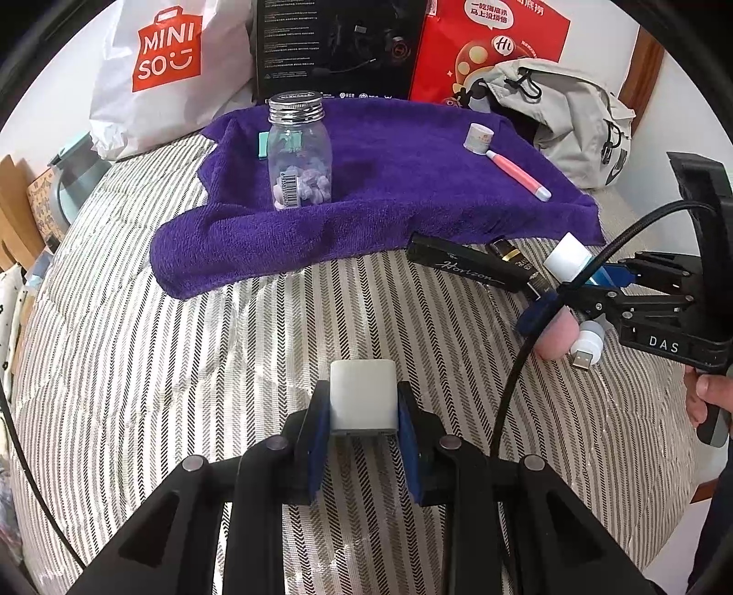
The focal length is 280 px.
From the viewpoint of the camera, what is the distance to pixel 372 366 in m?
0.109

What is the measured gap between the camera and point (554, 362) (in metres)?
0.144

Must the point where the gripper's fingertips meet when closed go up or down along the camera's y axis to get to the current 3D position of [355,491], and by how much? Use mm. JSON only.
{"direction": "down", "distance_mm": 40}

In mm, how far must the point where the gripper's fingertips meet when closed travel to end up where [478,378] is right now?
62

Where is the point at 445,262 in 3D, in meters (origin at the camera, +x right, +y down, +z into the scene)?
(0.051, -0.033, 0.162)

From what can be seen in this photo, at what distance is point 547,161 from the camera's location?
23.1 centimetres

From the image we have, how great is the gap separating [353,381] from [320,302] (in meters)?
0.059

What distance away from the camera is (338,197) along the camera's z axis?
7.53 inches

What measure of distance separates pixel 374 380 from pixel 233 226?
0.324 feet

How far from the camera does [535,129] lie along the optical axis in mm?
278

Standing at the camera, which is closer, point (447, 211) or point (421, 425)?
point (421, 425)

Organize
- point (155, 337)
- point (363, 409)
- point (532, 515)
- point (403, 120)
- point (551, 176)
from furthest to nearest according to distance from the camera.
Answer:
point (403, 120) > point (551, 176) > point (155, 337) > point (363, 409) > point (532, 515)

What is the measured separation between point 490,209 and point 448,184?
0.075 m

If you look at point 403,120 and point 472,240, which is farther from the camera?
point 403,120

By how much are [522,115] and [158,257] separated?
1.482 ft

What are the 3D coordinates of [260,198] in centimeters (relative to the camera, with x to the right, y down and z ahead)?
(-7.4, -8.6, 18.2)

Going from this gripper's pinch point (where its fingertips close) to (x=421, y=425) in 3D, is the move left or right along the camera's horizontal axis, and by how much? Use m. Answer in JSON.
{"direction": "right", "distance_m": 0.019}

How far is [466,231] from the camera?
0.560 feet

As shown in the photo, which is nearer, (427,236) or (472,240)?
(427,236)

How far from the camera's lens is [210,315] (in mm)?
141

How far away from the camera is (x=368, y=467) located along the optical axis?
4.34 inches

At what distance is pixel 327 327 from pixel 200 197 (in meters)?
0.166

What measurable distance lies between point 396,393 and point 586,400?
0.134m

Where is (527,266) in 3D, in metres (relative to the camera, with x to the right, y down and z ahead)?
(0.116, -0.036, 0.170)

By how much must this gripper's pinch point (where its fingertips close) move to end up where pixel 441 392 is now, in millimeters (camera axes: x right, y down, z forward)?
(40, 2, 1)

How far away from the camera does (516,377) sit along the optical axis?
0.138 metres

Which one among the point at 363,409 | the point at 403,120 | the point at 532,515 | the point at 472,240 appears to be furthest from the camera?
the point at 403,120
